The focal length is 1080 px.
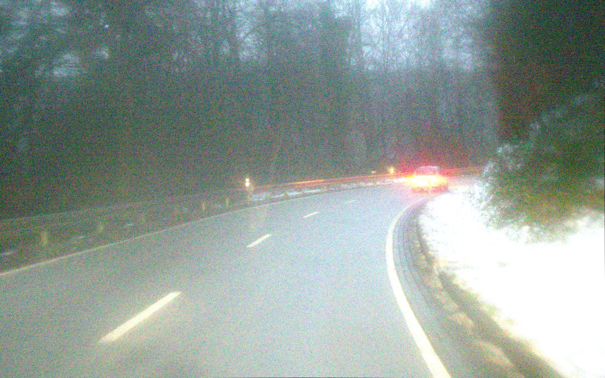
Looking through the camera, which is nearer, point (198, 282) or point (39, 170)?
point (198, 282)

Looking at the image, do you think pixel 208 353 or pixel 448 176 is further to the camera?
pixel 448 176

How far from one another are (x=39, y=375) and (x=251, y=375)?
1645 millimetres

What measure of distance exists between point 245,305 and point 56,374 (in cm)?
459

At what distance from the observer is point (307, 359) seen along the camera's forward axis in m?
9.33

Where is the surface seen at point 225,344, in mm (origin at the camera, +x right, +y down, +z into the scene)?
(-689, 1444, 9871)

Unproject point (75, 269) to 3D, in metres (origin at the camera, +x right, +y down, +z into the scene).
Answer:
(-3.75, 1.39, 17.99)

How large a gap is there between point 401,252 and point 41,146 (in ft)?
52.3

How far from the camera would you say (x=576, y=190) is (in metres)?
19.6

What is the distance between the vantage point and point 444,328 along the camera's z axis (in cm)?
1109

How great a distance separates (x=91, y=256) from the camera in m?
20.0

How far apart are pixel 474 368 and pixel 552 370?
104cm

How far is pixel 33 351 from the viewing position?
31.3 feet

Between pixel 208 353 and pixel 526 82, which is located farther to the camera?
pixel 526 82

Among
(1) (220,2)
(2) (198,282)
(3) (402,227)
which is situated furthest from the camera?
(1) (220,2)

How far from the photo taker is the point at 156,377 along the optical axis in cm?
846

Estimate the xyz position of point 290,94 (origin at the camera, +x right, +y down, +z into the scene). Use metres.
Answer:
(-0.61, -5.53, 66.46)

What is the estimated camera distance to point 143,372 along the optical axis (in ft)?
28.4

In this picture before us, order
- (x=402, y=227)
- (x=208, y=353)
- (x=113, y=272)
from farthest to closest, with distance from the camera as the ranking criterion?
1. (x=402, y=227)
2. (x=113, y=272)
3. (x=208, y=353)

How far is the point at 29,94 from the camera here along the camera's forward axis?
31171 mm

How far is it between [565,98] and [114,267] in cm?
1890

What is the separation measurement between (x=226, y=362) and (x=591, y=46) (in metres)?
24.5

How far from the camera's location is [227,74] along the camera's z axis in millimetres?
58412
